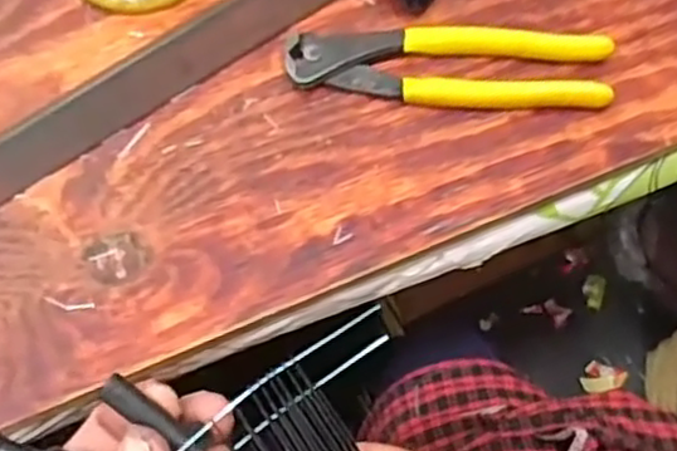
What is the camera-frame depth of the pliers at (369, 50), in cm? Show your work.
Edges: (285, 73), (613, 89)
Real span across the line of sight ≈ 17.0 cm
Span in pixels = √((613 - 285)² + (89 - 73)²) = 328 px
Focal length ≈ 830 px
Distance from the camera = focal length · real span / span in pixels = 830 · 17.0 / 328 = 43.0 cm
